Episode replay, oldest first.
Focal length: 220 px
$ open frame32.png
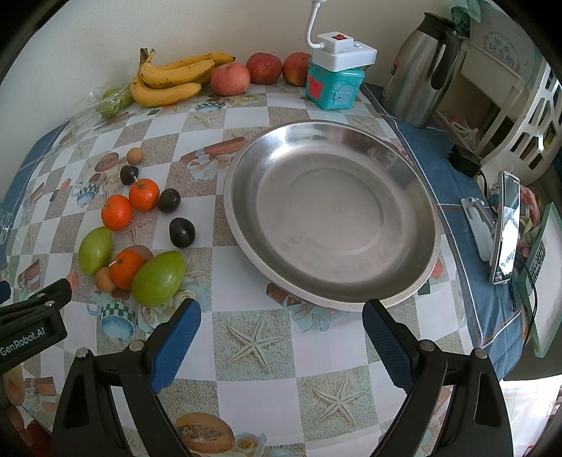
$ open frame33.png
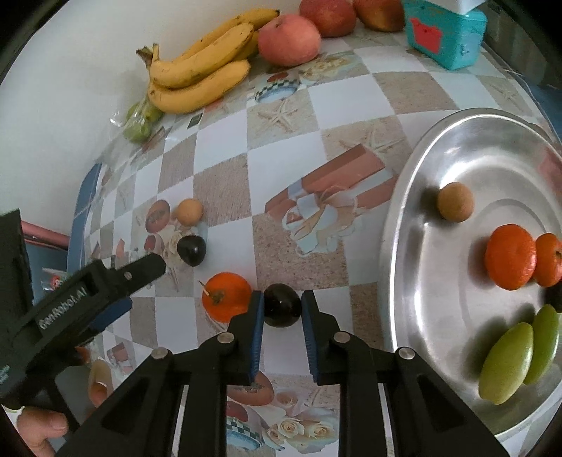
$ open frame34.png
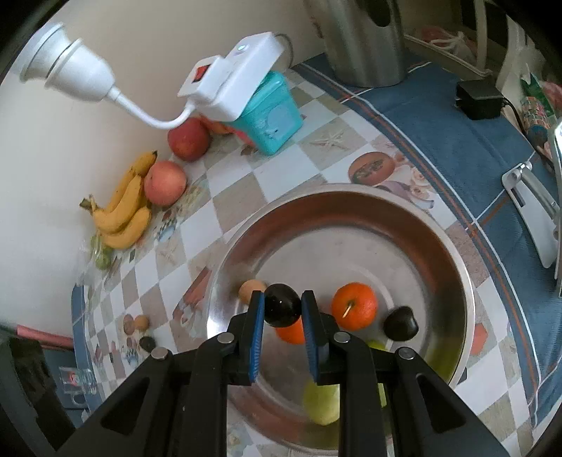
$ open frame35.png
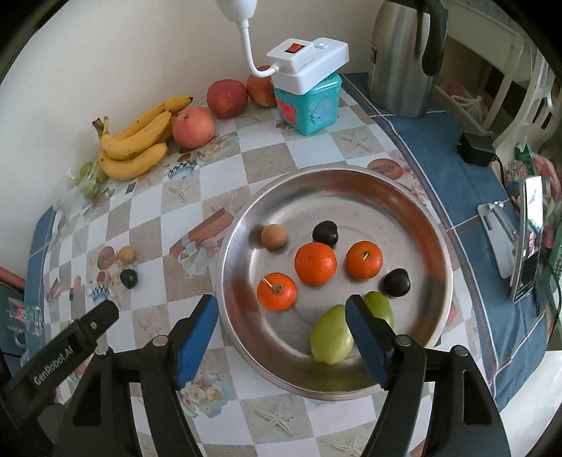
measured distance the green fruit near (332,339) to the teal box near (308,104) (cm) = 27.0
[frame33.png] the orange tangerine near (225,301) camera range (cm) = 13.5
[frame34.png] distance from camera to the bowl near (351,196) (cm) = 17.2
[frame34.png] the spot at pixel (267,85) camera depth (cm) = 18.3
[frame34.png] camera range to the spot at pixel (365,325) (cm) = 14.5
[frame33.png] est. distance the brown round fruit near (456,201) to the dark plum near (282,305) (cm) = 12.6
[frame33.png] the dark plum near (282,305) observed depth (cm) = 12.7
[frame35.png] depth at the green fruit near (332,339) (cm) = 16.5
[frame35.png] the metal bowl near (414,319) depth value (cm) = 18.0
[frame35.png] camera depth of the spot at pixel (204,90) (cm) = 34.4
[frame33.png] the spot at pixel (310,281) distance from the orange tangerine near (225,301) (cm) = 5.9
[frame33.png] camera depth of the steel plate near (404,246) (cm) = 10.4
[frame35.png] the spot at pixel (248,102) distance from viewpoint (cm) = 35.4
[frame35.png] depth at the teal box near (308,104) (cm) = 23.7
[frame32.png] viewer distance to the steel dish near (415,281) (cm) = 16.5
